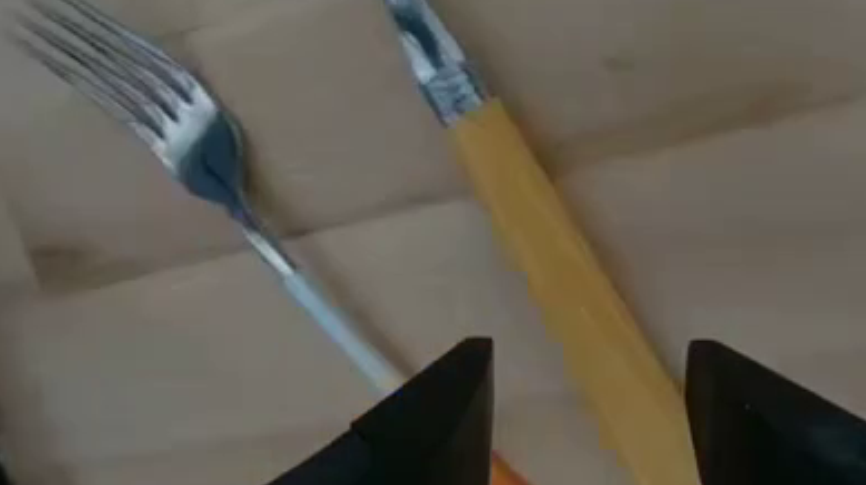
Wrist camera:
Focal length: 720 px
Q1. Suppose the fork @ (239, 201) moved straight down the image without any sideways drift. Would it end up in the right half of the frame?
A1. no

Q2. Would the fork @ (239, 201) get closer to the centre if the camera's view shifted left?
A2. yes

